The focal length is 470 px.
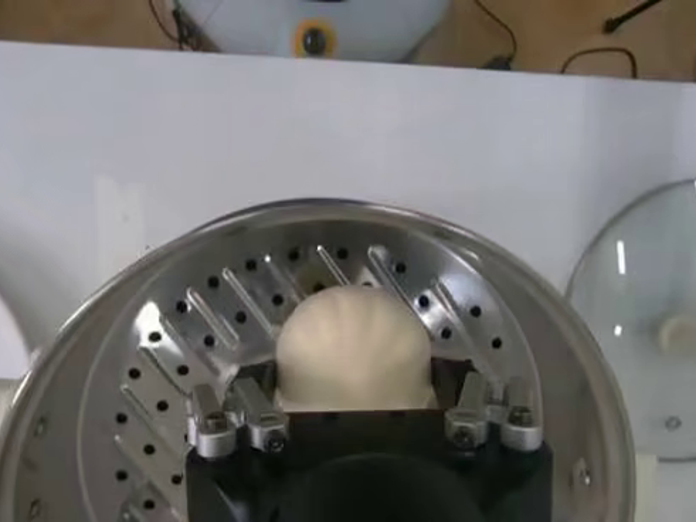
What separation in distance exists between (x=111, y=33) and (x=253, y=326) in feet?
3.593

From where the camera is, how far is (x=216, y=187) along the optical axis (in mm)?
401

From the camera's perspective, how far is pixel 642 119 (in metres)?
0.445

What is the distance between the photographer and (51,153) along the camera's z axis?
14.93 inches

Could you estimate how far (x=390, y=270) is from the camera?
275mm

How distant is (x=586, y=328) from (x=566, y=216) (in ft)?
0.861

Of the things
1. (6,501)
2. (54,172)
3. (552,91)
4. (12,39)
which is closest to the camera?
(6,501)

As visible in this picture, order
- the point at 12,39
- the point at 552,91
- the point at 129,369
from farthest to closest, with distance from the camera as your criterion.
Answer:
the point at 12,39, the point at 552,91, the point at 129,369

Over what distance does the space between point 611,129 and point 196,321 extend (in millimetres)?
411

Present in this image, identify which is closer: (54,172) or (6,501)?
(6,501)

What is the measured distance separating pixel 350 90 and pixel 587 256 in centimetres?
27.4

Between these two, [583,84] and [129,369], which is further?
[583,84]

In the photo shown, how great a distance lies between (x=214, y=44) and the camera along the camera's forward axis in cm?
92.0

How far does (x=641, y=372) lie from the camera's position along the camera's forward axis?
0.472 metres

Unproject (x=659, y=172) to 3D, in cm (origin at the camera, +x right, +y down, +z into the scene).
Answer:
(30.3, -8.6, 45.4)

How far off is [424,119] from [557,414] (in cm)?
26.5

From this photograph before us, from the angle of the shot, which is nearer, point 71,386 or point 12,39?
point 71,386

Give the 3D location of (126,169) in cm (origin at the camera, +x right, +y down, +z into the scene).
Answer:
(-18.5, -7.7, 38.9)

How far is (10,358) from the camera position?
0.374m

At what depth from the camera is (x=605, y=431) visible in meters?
0.225

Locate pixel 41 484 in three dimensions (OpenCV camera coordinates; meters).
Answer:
(-0.150, 0.109, 0.223)

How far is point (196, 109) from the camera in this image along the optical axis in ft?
1.283

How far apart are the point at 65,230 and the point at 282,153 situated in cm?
19.4
